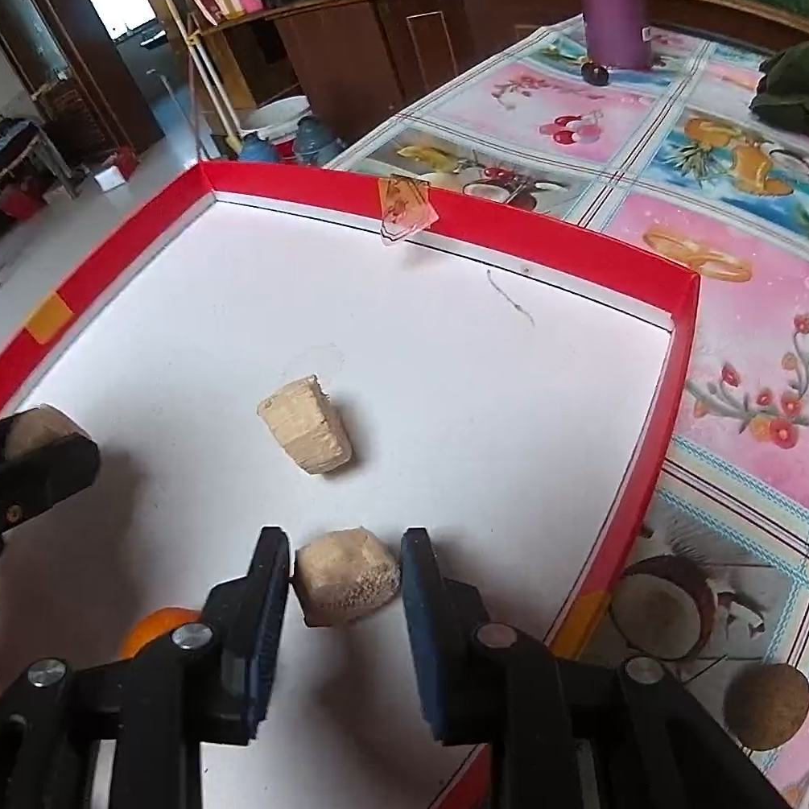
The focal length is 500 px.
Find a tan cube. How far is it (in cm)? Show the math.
Pixel: (307, 426)
Edge pixels: (282, 387), (331, 470)
Size in the image = √((331 − 282)² + (470 − 387)²) = 96 px
Real size ≈ 2.7 cm
Depth = focal length × real size ÷ size in the image = 500 × 2.7 ÷ 96 = 14.1 cm
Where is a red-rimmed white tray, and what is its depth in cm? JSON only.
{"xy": [503, 361], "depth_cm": 16.2}
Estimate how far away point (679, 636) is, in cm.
10.1
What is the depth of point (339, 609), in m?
0.117
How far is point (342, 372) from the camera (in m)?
0.176
